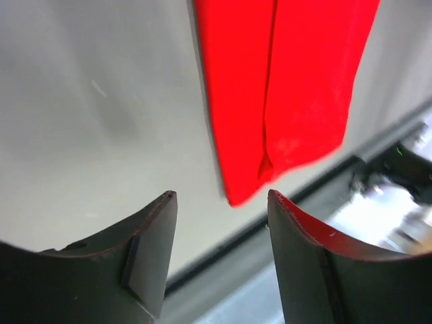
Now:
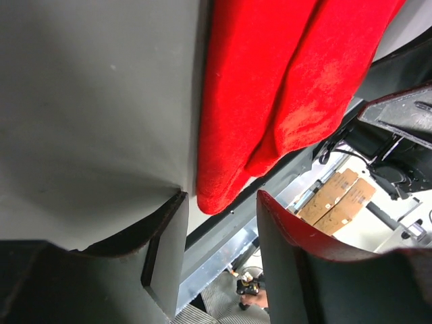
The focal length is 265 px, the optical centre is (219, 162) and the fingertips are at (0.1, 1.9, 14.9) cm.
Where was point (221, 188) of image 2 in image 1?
[237, 186]
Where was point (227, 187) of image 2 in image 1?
[242, 186]
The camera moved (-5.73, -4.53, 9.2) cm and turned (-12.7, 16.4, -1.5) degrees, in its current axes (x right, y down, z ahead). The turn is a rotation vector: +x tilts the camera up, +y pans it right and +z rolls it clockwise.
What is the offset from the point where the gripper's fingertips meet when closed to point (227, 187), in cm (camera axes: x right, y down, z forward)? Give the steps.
In image 1: (242, 186)
Lens distortion: small
Corrected for the turn = (242, 186) rotated by (12.7, -16.4, 1.5) degrees = (165, 126)
Shift in x = 165 - 227 = -62 px
Pixels from centre = 165 - 219 = -54 px
Depth = (focal length * move right - pixels from centre * move ahead) / shift = (265 * (-5.73) - (-54) * 9.2) / (-62) = (-1518.45 - (-496.8)) / (-62) = -1021.65 / (-62) = 16.5 cm
Right of the camera = (x - centre x) * depth / focal length = (227 - 219) * 16.5 / 265 = 0.5 cm
Down from the camera = (y - centre y) * depth / focal length = (187 - 162) * 16.5 / 265 = 1.6 cm
From the fingertips = (right, down, depth) - fingertips = (0.5, 1.6, 16.5) - (0.1, 1.9, 14.9) = (0.4, -0.3, 1.6) cm
Would closing now pinch that exact spot? maybe
